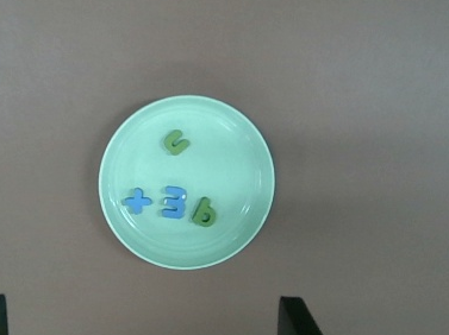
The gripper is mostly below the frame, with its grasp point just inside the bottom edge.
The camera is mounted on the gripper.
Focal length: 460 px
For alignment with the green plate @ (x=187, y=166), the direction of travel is right.
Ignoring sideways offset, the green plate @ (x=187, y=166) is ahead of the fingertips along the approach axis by 38.0cm.
